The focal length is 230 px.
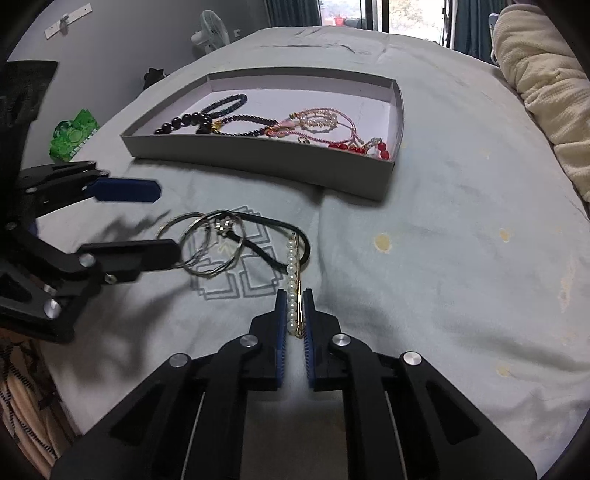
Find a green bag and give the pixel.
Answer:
[74, 135]

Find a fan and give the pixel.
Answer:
(208, 31)

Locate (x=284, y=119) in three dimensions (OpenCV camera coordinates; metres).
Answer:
(-0.009, -0.133, 0.219)

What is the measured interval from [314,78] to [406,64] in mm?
285

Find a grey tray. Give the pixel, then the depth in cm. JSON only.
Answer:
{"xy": [258, 161], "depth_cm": 16.2}

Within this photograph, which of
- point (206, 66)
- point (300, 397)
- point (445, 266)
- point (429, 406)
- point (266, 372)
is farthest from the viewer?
point (206, 66)

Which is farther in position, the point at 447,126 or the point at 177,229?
the point at 447,126

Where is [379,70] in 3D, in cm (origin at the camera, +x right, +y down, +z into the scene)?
(15.9, -31.2, 30.1)

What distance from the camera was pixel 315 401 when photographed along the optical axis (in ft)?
0.29

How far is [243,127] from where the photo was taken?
0.714ft

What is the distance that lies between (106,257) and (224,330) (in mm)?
71

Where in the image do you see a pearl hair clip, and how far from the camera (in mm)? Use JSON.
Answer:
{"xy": [294, 273], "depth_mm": 129}

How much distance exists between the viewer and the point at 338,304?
11.7 centimetres

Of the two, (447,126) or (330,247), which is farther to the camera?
(447,126)

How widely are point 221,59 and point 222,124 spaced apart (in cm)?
47.5

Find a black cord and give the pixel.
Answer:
[272,224]

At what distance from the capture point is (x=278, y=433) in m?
0.08

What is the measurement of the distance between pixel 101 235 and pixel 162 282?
0.11 meters

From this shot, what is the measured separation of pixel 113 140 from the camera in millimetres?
292

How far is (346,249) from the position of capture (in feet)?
0.44

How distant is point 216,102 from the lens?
0.26m

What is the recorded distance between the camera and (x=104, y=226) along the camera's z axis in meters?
0.17
